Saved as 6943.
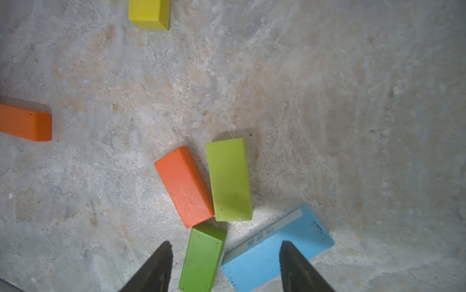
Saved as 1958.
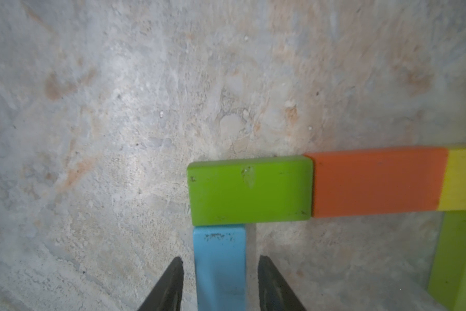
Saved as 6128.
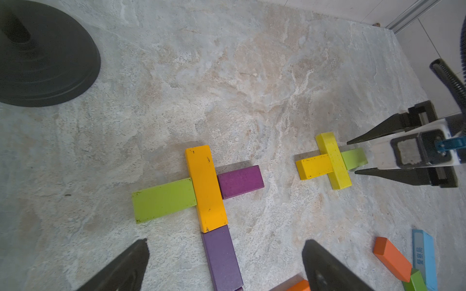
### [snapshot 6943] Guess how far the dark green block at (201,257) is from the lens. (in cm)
14.4

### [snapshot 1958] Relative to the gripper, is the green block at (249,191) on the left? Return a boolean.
false

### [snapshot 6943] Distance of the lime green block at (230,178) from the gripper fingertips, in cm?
4.7

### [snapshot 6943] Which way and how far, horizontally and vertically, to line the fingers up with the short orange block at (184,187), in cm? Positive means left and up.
[3.7, 0.2]

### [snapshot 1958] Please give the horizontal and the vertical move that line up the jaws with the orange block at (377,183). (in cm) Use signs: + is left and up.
[-7.6, 4.3]

